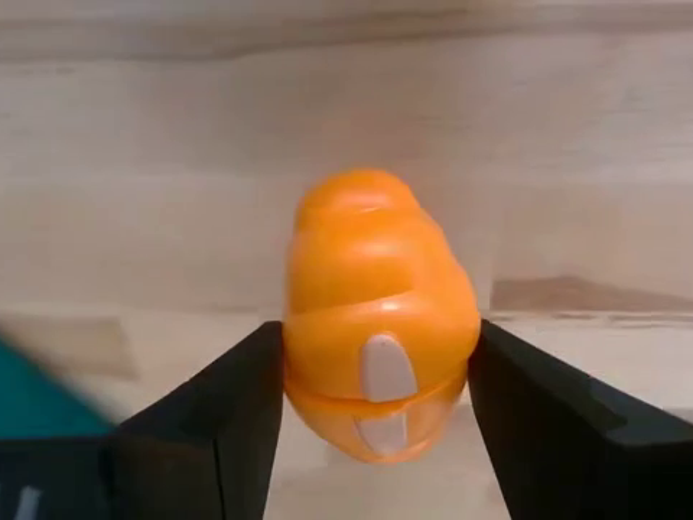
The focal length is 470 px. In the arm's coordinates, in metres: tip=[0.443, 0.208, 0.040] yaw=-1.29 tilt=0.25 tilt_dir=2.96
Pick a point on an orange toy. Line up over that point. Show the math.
Orange toy: at (380, 324)
Going straight down, the gripper lands at: (383, 341)
Error right in the picture ≈ -0.001 m
Error up in the picture ≈ 0.018 m
Picture right, in the arm's axes = (cos(yaw), sin(yaw)) = (cos(-1.29), sin(-1.29)) = (0.277, -0.961)
Picture up, in the arm's axes = (-sin(yaw), cos(yaw)) = (0.961, 0.277)
Move = error right × picture right + error up × picture up = -0.001 × (0.277, -0.961) + 0.018 × (0.961, 0.277) = (0.017, 0.006) m
Target = tip + move = (0.443, 0.208) + (0.017, 0.006) = (0.460, 0.214) m
Length of the move = √(0.017² + 0.006²) = 0.018 m
Already lined up (within 0.02 m)? 0.018 < 0.02, so yes
